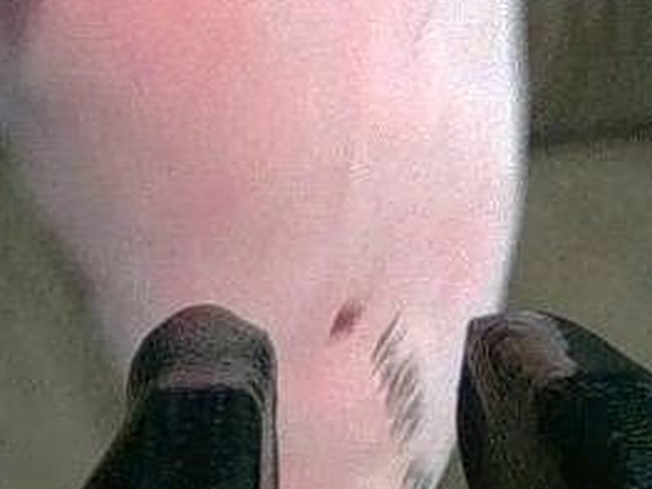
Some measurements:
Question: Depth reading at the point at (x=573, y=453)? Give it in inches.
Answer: 3 inches

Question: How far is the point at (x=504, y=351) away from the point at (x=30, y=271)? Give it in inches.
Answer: 11 inches

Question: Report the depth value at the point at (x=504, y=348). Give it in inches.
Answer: 4 inches

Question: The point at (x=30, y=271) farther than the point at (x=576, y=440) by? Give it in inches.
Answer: 11 inches

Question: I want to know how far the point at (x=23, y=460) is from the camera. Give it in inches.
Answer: 14 inches

